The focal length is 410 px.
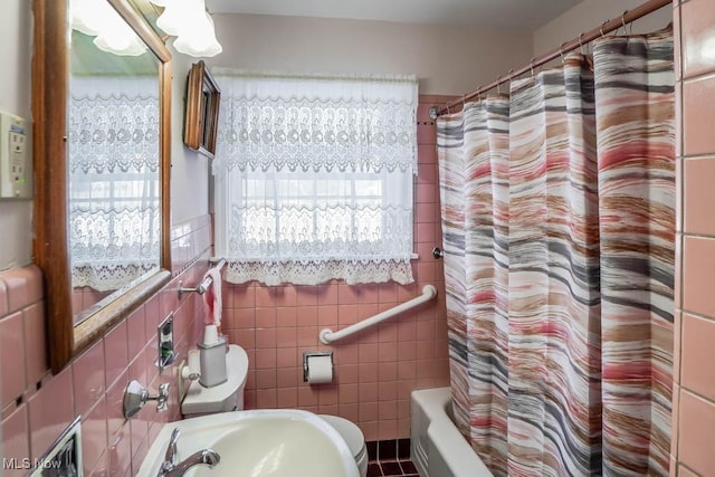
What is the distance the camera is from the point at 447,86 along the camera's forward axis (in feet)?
7.32

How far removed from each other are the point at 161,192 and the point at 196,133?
1.43 ft

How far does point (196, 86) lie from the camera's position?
1.48 metres

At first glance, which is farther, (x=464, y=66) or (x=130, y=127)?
(x=464, y=66)

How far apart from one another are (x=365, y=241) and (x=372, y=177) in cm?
34

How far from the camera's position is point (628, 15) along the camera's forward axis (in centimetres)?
107

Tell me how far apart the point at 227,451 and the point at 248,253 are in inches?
41.2

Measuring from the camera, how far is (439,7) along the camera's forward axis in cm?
200

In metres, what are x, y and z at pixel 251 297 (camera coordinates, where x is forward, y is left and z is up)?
(2.11, 0.55, -0.31)

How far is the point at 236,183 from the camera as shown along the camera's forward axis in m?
2.01

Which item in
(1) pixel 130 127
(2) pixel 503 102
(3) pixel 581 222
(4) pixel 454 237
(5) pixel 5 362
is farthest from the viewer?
(4) pixel 454 237

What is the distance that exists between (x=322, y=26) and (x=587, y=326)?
183 cm

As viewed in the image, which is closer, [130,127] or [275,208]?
[130,127]

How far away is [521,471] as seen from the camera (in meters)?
1.48

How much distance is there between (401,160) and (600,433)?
142cm

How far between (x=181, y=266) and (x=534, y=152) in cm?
129

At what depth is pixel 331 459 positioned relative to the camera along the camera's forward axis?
1090 mm

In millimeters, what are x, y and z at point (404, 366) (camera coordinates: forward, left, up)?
(2246, -262, -708)

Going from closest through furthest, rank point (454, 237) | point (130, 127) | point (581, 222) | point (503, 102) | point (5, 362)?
1. point (5, 362)
2. point (130, 127)
3. point (581, 222)
4. point (503, 102)
5. point (454, 237)

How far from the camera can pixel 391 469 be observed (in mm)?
2166

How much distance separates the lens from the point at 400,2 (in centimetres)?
195

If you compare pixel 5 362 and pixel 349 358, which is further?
pixel 349 358

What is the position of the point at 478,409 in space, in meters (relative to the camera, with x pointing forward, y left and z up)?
(1.77, -0.53, -0.74)
